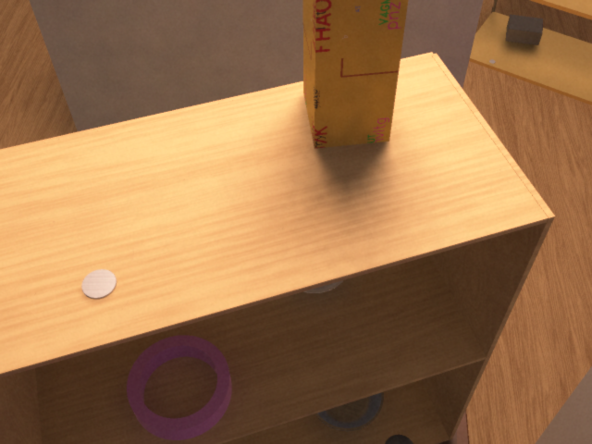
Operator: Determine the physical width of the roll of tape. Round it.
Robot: 10 centimetres.
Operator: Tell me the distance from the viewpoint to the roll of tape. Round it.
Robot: 68 centimetres.
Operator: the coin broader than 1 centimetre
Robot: Yep.
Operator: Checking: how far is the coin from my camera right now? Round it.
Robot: 48 centimetres.
